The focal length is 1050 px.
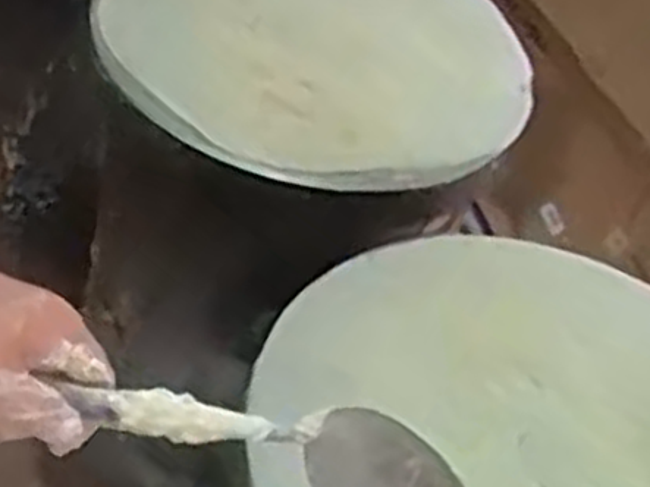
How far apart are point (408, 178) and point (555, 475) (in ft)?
0.877

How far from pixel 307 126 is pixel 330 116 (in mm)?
29

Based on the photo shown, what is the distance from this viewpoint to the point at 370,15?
3.262ft

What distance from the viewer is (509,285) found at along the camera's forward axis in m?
0.773

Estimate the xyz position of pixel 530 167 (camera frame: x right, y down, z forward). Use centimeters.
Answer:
(34.1, -12.7, 183.2)

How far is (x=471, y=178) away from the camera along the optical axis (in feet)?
2.879

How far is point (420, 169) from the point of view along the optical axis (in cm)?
84.3

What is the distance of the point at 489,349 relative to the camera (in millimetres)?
720

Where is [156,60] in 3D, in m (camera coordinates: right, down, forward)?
(-0.142, -0.153, 0.872)

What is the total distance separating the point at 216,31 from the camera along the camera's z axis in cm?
92.2

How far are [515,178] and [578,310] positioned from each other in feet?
3.599

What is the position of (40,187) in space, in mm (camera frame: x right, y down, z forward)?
(-327, -65, 1177)

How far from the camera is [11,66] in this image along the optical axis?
112.6 centimetres

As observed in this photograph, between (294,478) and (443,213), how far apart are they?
13.51 inches

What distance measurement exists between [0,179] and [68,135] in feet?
0.360

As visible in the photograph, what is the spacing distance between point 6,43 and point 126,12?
10.25 inches

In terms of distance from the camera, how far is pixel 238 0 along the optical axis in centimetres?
93.4

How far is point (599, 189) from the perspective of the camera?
5.785 ft
